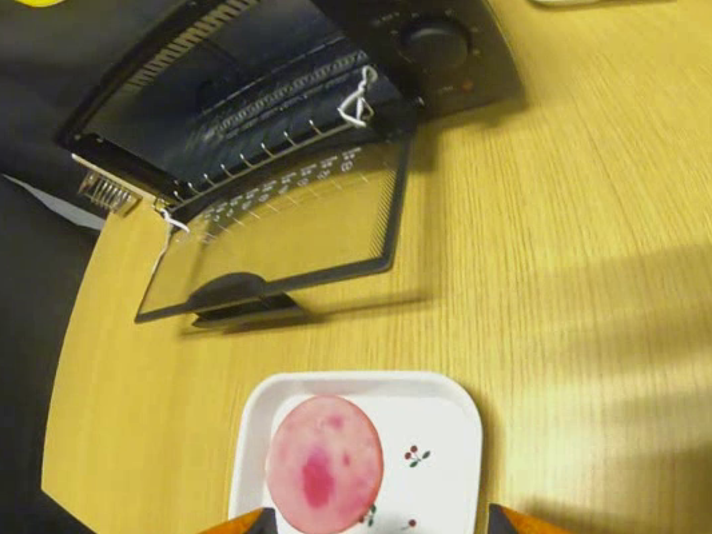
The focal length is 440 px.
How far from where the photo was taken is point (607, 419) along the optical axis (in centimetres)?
14.5

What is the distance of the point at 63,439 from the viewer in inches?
20.25

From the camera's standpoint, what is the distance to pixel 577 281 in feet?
0.603

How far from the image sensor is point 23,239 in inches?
31.87

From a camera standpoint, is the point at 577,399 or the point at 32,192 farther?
the point at 32,192

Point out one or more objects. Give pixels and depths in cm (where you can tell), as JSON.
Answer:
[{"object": "wire rack", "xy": [273, 116]}, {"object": "black toaster oven", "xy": [310, 64]}, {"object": "white square plate", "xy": [412, 533], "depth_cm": 16.3}]

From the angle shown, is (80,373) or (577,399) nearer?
(577,399)

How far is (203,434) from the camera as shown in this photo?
0.288 metres

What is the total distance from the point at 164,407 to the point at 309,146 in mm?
271

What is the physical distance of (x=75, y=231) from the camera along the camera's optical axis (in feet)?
3.065

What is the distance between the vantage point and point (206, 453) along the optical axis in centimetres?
27.8

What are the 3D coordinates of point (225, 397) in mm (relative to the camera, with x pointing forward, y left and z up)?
(289, 95, -102)

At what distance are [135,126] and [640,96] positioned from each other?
1.306 ft

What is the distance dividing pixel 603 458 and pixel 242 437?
0.197m

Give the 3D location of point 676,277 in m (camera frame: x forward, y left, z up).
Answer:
(0.156, -0.139, 0.002)

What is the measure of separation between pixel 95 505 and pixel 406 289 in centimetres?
46.2

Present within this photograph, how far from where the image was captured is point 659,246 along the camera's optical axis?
0.167 meters

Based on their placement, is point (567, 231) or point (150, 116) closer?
point (567, 231)
